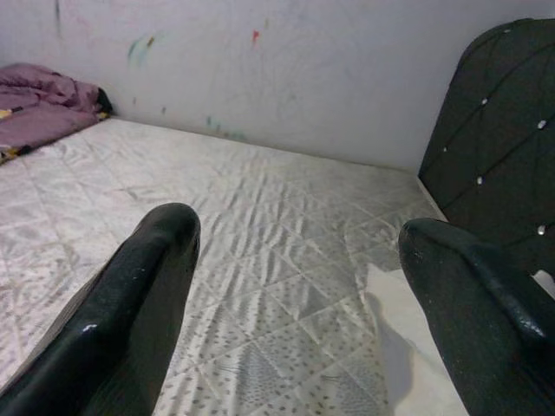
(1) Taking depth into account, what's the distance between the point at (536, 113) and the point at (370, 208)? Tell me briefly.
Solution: The Euclidean distance from the point at (536, 113) to the point at (370, 208) measures 0.465 meters.
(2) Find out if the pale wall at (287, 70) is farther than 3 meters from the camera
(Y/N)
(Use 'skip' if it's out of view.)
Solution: N
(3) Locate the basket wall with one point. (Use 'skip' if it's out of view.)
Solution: skip
